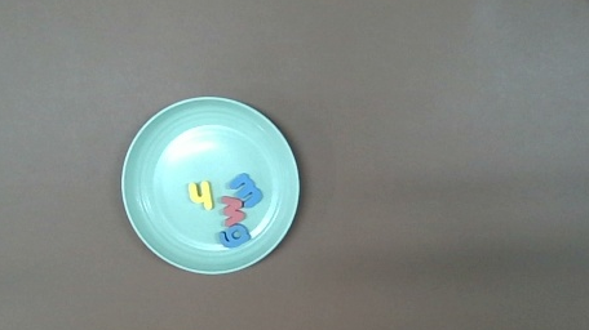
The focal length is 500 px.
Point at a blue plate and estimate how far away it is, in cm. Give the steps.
Pixel: (211, 172)
Edge pixels: (148, 123), (273, 247)
Span in pixels = √((273 - 148)² + (247 - 123)²) = 176 px
True span ≈ 19.8 cm
Distance from the camera = focal length × true span / span in pixels = 500 × 19.8 / 176 = 56.2 cm
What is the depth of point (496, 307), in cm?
60.3
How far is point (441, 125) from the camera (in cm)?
56.6
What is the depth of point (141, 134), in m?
0.56
